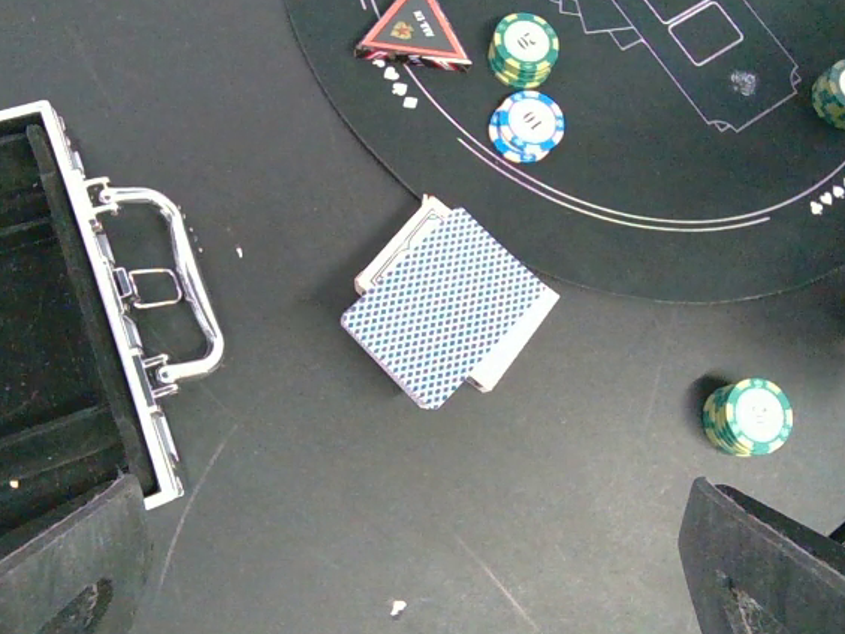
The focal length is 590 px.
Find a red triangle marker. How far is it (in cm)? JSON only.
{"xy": [412, 33], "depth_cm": 34.7}
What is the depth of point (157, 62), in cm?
33.5
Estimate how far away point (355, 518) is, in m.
0.298
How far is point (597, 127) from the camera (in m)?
0.362
